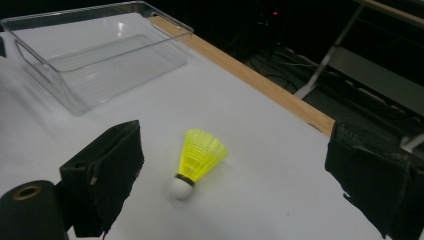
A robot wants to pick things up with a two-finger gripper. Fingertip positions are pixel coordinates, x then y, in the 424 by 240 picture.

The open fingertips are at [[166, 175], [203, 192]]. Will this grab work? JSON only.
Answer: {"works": true}

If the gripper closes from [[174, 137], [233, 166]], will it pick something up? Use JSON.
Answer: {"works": true}

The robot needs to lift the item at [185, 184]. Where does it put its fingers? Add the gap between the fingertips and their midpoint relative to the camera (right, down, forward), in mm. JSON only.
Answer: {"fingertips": [[175, 141], [232, 162]], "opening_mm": 81, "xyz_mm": [-10, 43, 288]}

